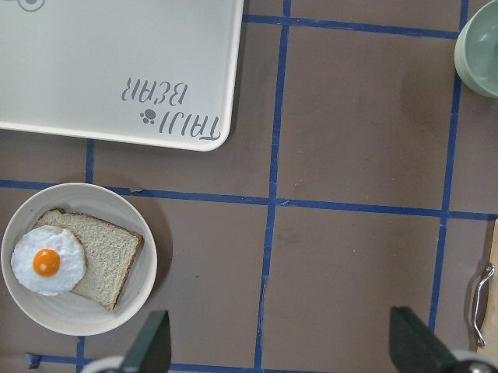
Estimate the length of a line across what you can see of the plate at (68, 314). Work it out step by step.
True size: about 19.9 cm
Edge pixels: (23, 204), (134, 314)
Apparent size = sqrt((134 - 23)^2 + (314 - 204)^2) = 156 px
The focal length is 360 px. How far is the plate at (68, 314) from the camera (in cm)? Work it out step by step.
Depth = focal length * true size / apparent size = 360 * 19.9 / 156 = 45.9 cm
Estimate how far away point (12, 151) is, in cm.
47.6
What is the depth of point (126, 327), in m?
0.492
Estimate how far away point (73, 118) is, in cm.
47.3
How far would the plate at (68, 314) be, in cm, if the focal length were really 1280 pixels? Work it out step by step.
Depth = focal length * true size / apparent size = 1280 * 19.9 / 156 = 163.3 cm
